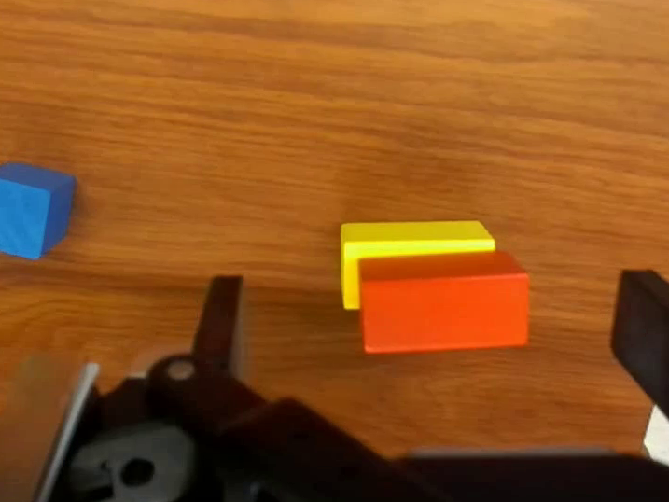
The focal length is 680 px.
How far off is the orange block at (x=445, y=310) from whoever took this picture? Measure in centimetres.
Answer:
about 26.5 centimetres
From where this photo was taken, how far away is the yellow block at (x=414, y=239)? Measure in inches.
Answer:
about 11.3 inches
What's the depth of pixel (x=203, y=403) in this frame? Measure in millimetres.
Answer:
about 105 millimetres
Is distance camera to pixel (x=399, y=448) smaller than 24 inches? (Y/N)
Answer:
Y
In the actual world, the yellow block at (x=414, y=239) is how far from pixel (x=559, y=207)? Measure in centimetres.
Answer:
about 7.4 centimetres
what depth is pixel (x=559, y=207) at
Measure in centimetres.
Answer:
about 31.2 centimetres
